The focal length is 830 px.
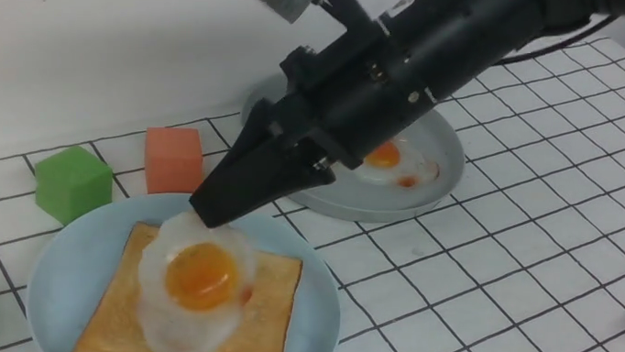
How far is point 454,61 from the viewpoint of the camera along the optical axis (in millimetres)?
410

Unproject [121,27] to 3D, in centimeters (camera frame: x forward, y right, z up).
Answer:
(60.0, -13.4, 10.4)

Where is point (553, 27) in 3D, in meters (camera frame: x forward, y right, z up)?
(0.420, 0.122, 0.075)

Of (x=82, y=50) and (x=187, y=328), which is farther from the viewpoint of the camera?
(x=82, y=50)

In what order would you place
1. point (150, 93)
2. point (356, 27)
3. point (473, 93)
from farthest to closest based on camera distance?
point (473, 93) → point (150, 93) → point (356, 27)

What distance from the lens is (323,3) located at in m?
0.428

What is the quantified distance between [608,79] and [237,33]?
450 mm

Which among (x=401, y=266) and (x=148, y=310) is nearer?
(x=148, y=310)

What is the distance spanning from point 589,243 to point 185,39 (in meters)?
0.365

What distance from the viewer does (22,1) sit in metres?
0.547

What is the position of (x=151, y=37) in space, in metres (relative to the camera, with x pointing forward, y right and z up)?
(0.621, -0.117, 0.101)

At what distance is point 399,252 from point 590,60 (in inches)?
17.56

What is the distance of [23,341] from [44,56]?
20.3cm

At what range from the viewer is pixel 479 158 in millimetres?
744

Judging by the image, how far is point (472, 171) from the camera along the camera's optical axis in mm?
724

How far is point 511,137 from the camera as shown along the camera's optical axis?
2.563 ft

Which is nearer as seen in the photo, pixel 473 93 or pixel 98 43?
pixel 98 43

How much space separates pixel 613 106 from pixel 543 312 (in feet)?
1.126

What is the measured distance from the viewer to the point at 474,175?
0.722 metres

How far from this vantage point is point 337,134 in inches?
16.61

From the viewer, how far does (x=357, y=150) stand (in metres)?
0.432

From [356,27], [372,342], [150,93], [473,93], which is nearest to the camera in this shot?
[356,27]

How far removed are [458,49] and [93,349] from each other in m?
0.255
